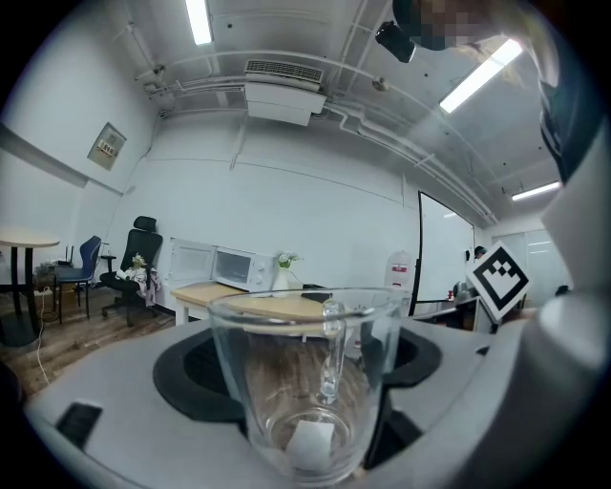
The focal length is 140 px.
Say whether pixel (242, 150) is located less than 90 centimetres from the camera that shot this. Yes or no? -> no
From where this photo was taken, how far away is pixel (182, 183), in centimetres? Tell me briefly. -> In camera coordinates, pixel (182, 183) has a depth of 157 centimetres.
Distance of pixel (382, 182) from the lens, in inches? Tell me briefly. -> Relative to the camera, pixel (382, 182) sits at a depth of 81 inches.
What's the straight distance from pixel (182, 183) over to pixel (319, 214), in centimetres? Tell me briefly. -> A straight line from pixel (182, 183) to pixel (319, 214) would be 197 centimetres long.
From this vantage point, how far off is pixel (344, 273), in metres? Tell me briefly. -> Pixel (344, 273) is at a depth of 1.81 metres.
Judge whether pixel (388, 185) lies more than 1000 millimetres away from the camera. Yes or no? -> yes
